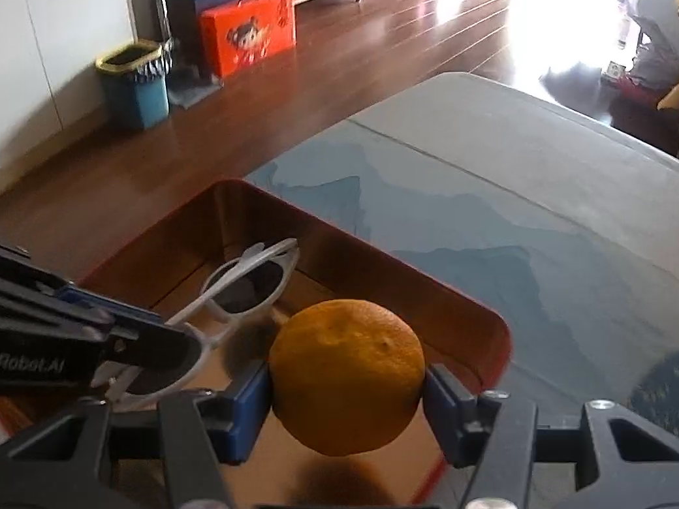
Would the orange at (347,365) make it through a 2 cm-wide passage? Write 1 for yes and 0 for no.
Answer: 0
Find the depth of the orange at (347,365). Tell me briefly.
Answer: Close to 12.4 cm.
